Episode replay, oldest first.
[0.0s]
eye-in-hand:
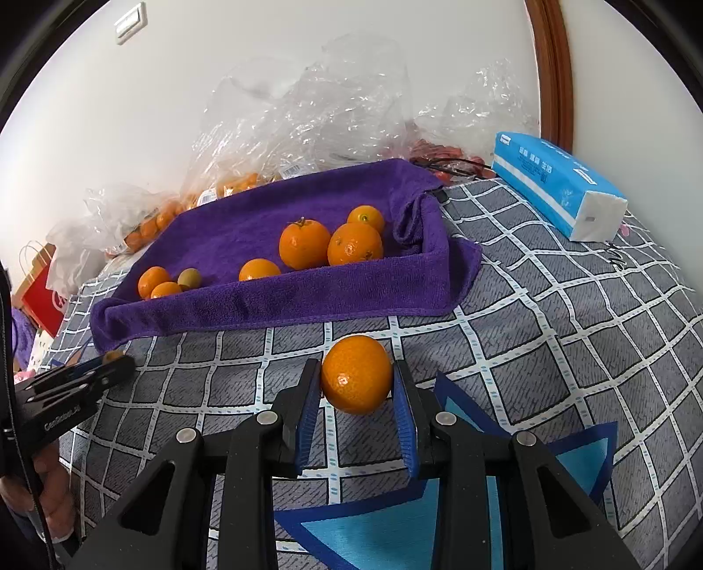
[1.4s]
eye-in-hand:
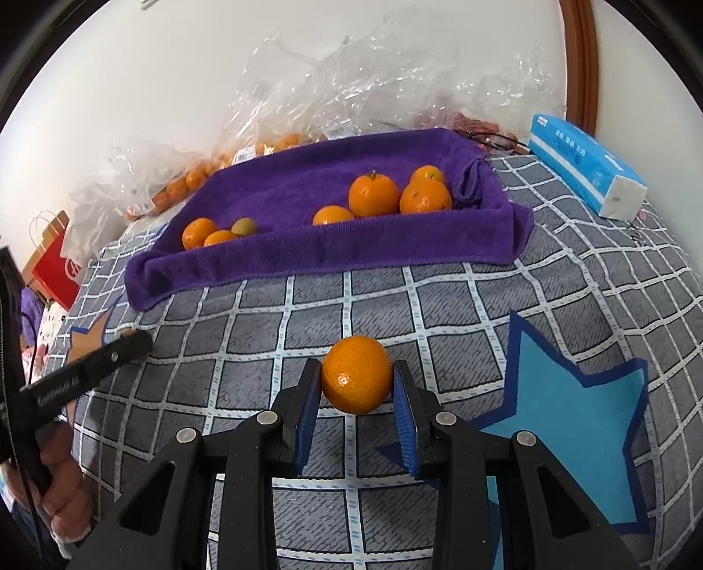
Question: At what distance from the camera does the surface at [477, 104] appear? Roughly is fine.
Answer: Its depth is about 324 mm.

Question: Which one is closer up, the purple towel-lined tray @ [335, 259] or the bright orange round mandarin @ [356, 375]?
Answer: The nearer one is the bright orange round mandarin.

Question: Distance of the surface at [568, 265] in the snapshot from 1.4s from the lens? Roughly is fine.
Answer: 147 mm, roughly.

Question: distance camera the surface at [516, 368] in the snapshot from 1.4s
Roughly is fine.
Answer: Around 124 mm.

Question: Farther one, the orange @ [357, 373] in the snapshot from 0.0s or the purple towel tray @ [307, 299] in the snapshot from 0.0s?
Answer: The purple towel tray is the farther one.

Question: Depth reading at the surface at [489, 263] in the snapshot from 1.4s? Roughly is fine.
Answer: About 172 mm.

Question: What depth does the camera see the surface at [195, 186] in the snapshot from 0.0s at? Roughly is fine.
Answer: It's about 379 mm away.

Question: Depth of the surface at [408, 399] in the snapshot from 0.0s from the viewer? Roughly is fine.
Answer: The surface at [408, 399] in the snapshot from 0.0s sits about 87 mm away.

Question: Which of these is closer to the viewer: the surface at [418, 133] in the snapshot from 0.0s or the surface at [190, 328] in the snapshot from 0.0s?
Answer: Looks like the surface at [190, 328] in the snapshot from 0.0s.

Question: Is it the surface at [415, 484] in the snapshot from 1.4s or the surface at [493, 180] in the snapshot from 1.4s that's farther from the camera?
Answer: The surface at [493, 180] in the snapshot from 1.4s, I'd say.

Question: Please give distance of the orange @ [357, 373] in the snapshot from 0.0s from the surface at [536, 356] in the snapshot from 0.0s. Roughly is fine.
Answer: Just about 96 mm.

